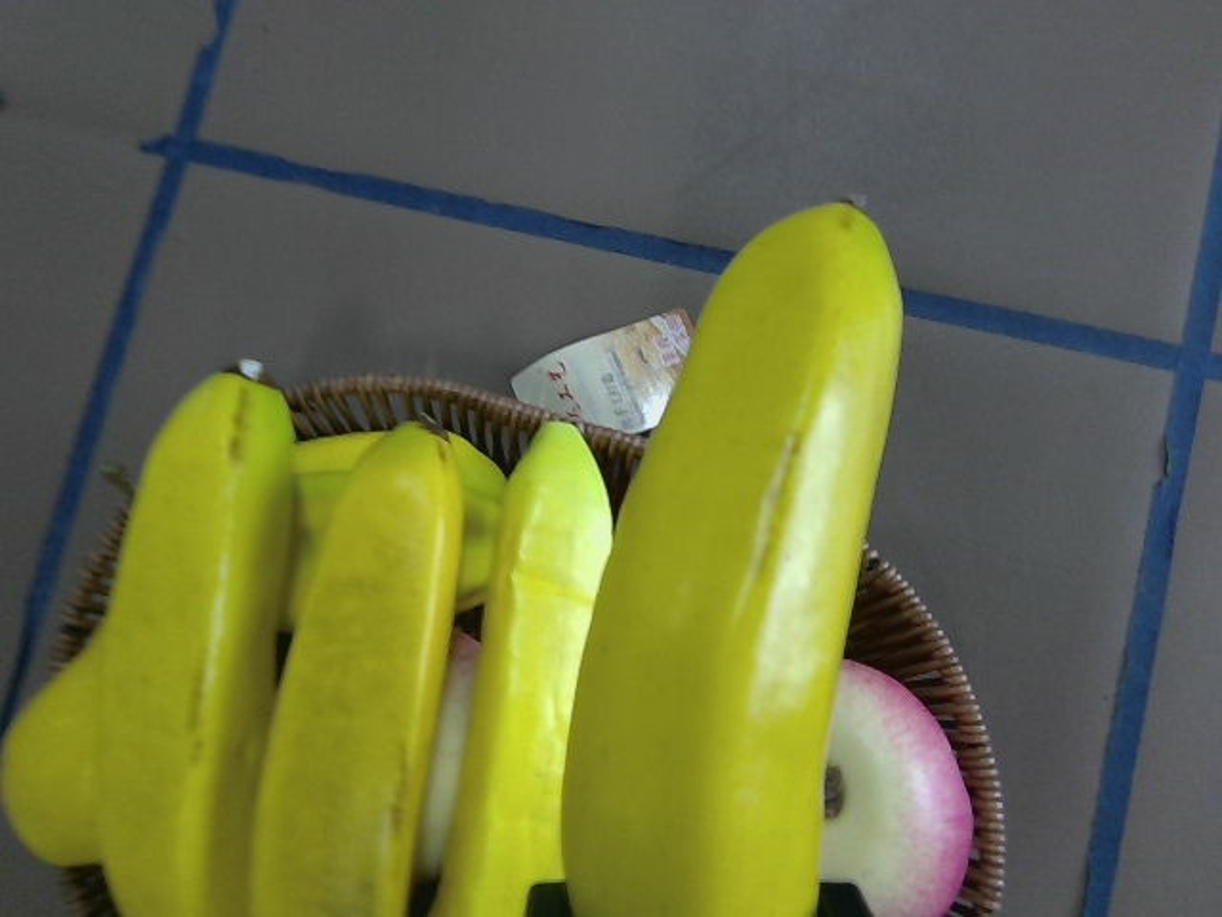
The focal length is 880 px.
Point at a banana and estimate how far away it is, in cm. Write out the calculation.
Location: (715, 648)
Endpoints: (614, 545), (856, 582)
Size in pixels = sqrt((856 - 614)**2 + (582 - 545)**2) = 245 px
Actual size ~ 3.7 cm
Distance = focal length * actual size / size in pixels = 880 * 3.7 / 245 = 13.3 cm
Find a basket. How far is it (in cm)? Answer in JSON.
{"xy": [898, 639], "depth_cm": 27.8}
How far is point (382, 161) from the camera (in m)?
0.356
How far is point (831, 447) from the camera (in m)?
0.132
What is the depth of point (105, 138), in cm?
36.9
